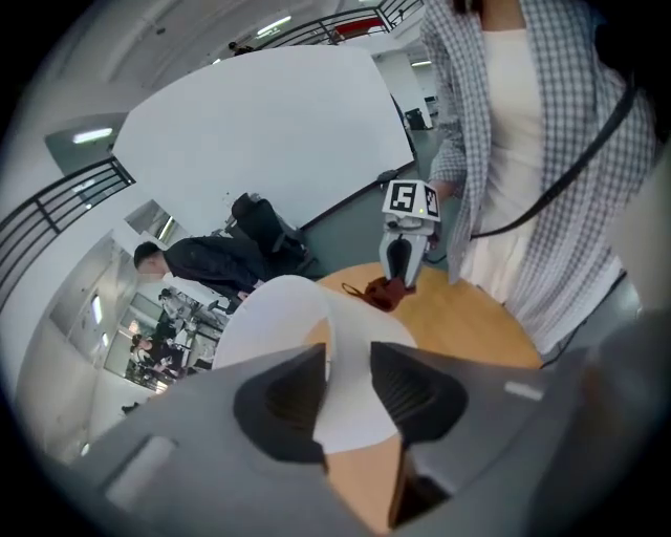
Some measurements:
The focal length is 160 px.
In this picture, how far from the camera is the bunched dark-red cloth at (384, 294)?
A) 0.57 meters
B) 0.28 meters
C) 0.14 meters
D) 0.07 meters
B)
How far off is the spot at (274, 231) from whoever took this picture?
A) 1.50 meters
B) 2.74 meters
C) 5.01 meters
A)
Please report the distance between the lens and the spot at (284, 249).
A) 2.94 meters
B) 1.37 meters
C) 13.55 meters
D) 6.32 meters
B)
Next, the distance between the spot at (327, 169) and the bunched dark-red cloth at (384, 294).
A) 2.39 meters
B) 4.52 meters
A)
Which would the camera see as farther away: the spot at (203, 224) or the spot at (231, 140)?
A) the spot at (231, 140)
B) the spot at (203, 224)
B)
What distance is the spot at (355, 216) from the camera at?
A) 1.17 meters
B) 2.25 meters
B)
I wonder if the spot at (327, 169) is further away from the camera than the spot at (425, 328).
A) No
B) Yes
B)
